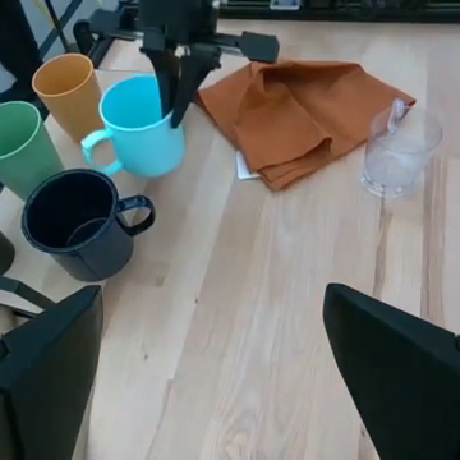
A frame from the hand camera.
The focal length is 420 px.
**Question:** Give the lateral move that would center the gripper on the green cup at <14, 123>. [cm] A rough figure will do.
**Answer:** Should be 20 centimetres to the left.

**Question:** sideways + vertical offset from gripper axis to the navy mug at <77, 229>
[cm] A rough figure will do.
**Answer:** Go 13 centimetres to the left and 11 centimetres down.

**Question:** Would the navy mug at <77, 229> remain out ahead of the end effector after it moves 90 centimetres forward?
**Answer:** no

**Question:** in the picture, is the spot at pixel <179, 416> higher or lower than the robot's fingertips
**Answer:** In the picture, the spot at pixel <179, 416> appears lower than the robot's fingertips.

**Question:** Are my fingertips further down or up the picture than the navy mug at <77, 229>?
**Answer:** The fingertips are further down in the picture.

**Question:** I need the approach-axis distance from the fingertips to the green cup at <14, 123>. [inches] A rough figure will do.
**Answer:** Roughly 15 inches.

